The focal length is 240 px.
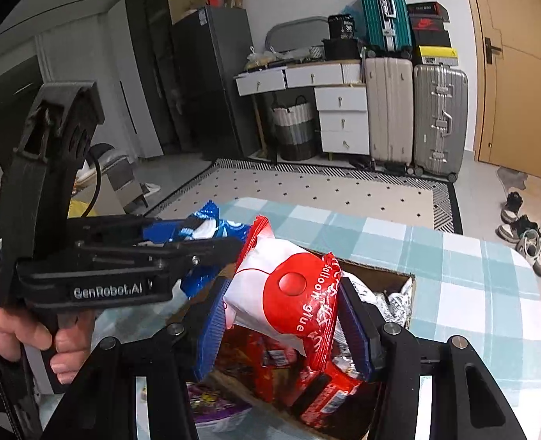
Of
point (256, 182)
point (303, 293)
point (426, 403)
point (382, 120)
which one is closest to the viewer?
point (303, 293)

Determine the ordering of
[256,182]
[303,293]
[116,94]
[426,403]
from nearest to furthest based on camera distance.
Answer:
[303,293] < [426,403] < [256,182] < [116,94]

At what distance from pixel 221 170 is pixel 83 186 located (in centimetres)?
135.3

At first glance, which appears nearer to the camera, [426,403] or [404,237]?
[426,403]

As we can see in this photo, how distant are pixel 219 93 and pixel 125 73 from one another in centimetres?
197.1

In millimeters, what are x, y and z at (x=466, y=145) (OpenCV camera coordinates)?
(1762, -691, 1537)

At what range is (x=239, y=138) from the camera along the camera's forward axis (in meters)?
2.24

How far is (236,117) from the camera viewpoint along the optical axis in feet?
7.00

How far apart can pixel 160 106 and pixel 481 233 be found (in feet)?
11.52

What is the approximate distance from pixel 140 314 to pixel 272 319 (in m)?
0.38

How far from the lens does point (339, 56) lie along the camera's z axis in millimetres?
1385

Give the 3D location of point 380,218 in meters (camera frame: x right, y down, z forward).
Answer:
(0.625, -0.012, 1.255)

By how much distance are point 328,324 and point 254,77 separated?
2099 mm

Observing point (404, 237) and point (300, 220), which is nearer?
point (404, 237)

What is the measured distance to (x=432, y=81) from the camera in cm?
105.9

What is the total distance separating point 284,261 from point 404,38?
178.1 centimetres

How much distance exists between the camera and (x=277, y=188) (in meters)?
1.74

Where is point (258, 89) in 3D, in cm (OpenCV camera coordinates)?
(-11.7, -111.2, 182.5)

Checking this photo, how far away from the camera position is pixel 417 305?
0.29 meters

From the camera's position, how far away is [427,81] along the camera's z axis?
3.564 ft

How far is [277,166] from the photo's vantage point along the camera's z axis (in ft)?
6.73

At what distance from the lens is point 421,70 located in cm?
107.3

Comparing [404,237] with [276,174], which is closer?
[404,237]
